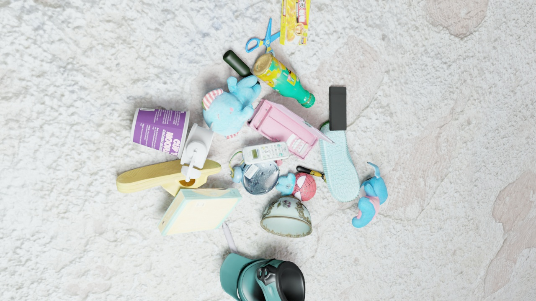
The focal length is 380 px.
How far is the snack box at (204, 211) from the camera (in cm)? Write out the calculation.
Edges: (158, 228), (241, 196)
Physical span ≈ 23.9 cm
Span in pixels = sqrt((241 - 158)^2 + (228 - 196)^2) = 89 px
Distance from the camera = focal length * physical span / span in pixels = 380 * 23.9 / 89 = 102.0 cm
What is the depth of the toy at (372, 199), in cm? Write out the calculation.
Edges: (375, 164), (358, 228)
Physical span ≈ 22.2 cm
Span in pixels = sqrt((375 - 358)^2 + (228 - 164)^2) = 66 px
Distance from the camera = focal length * physical span / span in pixels = 380 * 22.2 / 66 = 127.8 cm
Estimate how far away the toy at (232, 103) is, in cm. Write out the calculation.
Edges: (230, 76), (230, 138)
Physical span ≈ 16.1 cm
Span in pixels = 138 - 76 = 62 px
Distance from the camera = focal length * physical span / span in pixels = 380 * 16.1 / 62 = 98.7 cm
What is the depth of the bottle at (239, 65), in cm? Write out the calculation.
Edges: (225, 52), (248, 76)
Physical span ≈ 8.7 cm
Span in pixels = sqrt((248 - 225)^2 + (76 - 52)^2) = 33 px
Distance from the camera = focal length * physical span / span in pixels = 380 * 8.7 / 33 = 100.2 cm
